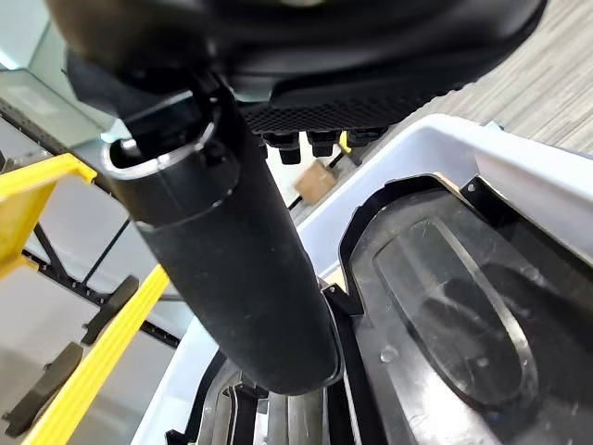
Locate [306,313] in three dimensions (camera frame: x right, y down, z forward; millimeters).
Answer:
(4, 23, 78)

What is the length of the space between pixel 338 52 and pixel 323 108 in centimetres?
1.6

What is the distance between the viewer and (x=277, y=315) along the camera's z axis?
0.073 m

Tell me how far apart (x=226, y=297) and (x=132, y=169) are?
0.034 metres

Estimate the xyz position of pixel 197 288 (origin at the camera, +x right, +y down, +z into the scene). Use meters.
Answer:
(-0.023, 0.014, 0.067)

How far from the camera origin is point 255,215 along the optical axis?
6.3cm

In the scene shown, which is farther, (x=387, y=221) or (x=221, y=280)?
(x=387, y=221)

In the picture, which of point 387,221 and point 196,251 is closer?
point 196,251

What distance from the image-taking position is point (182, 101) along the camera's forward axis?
0.171ft

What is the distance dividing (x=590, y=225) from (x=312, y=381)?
0.523 feet

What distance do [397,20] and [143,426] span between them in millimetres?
507

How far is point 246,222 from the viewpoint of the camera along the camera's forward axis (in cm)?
6.2

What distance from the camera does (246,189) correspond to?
6.1 centimetres

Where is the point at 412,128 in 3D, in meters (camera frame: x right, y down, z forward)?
(0.142, -0.121, 0.335)

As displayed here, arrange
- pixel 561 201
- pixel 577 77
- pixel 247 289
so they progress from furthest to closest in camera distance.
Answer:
pixel 577 77 → pixel 561 201 → pixel 247 289

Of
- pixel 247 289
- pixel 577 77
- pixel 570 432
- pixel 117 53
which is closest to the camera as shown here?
pixel 117 53

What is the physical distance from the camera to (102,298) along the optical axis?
1.078 m

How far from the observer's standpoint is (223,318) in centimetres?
7.1

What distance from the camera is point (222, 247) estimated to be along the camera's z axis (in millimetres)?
62

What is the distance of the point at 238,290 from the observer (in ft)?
0.220

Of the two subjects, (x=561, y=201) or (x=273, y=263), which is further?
(x=561, y=201)

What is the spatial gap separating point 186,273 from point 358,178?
335 mm

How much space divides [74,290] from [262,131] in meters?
1.234
